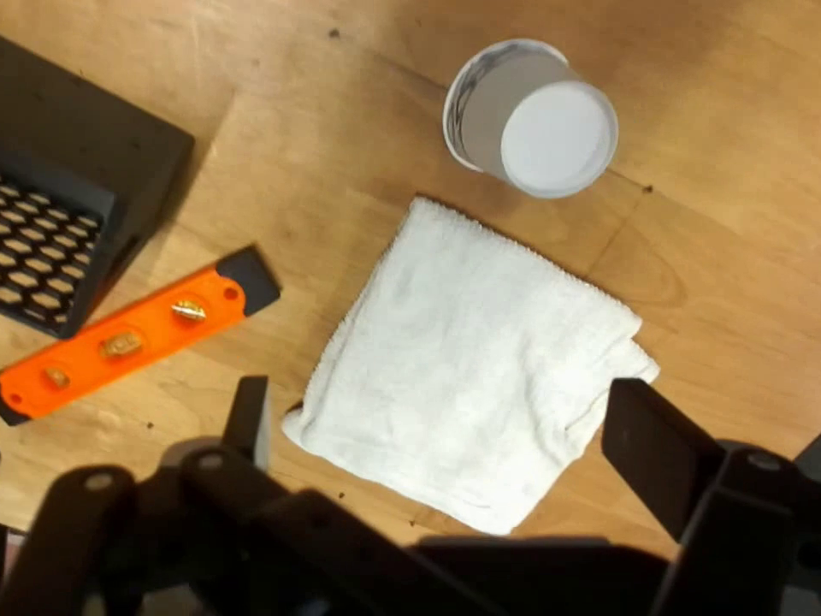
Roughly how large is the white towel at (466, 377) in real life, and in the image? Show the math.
Physical size ≈ 19.7 cm
Edge pixels: (350, 310), (585, 446)
Size in pixels = √((585 − 350)² + (446 − 310)²) = 272 px
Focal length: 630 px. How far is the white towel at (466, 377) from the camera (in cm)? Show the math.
Depth = focal length × physical size / size in pixels = 630 × 19.7 / 272 = 45.6 cm
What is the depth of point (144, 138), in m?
0.330
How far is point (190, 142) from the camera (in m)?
0.369
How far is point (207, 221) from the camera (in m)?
0.401
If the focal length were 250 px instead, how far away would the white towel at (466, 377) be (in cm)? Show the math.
Depth = focal length × physical size / size in pixels = 250 × 19.7 / 272 = 18.1 cm
